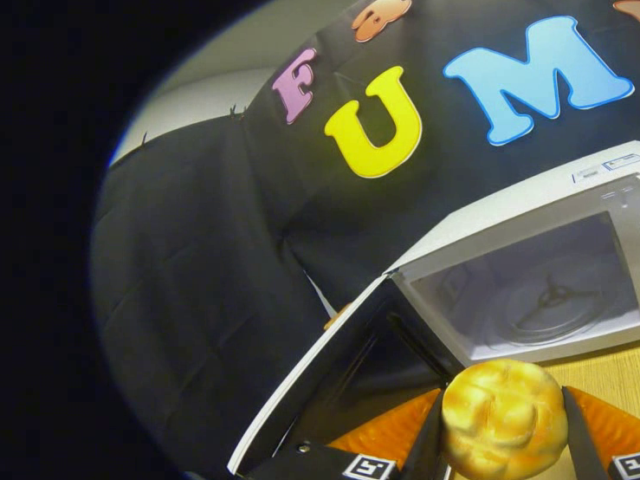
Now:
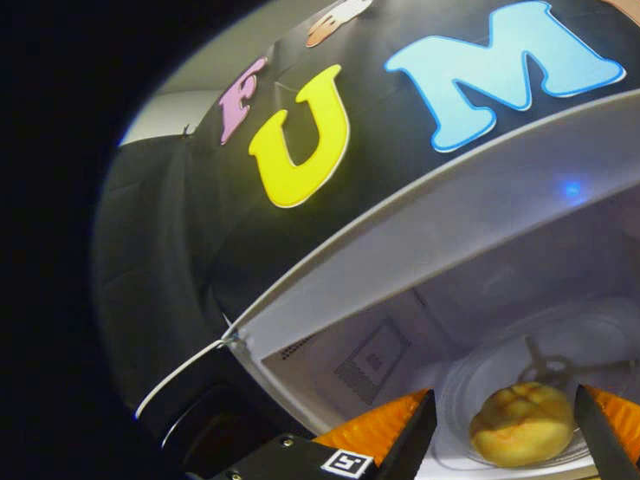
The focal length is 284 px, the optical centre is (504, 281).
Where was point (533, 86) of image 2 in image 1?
[561, 99]
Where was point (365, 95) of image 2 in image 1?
[428, 95]
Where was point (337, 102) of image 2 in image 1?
[406, 99]
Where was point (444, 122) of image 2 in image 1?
[496, 123]
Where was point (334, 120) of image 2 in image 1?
[407, 114]
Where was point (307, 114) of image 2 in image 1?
[379, 107]
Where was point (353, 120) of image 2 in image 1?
[423, 115]
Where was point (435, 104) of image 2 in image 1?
[488, 108]
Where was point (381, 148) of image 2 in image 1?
[447, 139]
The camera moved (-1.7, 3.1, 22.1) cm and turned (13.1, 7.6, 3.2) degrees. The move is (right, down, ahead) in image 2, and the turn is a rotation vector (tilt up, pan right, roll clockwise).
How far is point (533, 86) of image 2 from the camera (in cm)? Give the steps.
Same point in image 1: (561, 99)
Lens distortion: too large to triangulate
Depth ≈ 34.6 cm
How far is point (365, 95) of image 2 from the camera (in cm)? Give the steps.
Same point in image 1: (428, 95)
Lens distortion: too large to triangulate
Depth ≈ 36.3 cm
